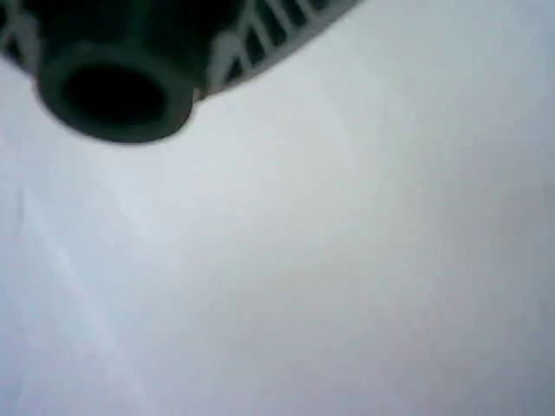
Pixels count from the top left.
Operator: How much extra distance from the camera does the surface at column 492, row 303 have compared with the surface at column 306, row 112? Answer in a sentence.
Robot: Along the optical axis, the surface at column 492, row 303 is offset behind the surface at column 306, row 112 by 2.8 cm.
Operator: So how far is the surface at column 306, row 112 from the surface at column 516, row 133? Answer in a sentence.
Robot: The segment joining the surface at column 306, row 112 and the surface at column 516, row 133 has a length of 9.5 cm.
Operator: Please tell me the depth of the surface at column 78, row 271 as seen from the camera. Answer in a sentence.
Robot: Along the camera's viewing axis, the surface at column 78, row 271 is 24.0 cm out.
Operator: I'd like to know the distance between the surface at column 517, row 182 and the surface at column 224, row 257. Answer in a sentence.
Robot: The distance separating the surface at column 517, row 182 and the surface at column 224, row 257 is roughly 15.4 cm.
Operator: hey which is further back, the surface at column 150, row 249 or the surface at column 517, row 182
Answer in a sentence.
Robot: Measured from the camera, the farther of the surface at column 150, row 249 and the surface at column 517, row 182 is the surface at column 150, row 249.
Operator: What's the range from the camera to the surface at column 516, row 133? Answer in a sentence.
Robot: The camera is separated from the surface at column 516, row 133 by 17.9 cm.
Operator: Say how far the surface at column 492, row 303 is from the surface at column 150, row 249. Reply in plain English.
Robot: Straight-line distance, the surface at column 492, row 303 to the surface at column 150, row 249: 19.2 cm.
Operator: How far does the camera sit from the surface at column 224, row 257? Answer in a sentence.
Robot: Relative to the camera, the surface at column 224, row 257 sits at a depth of 22.4 cm.
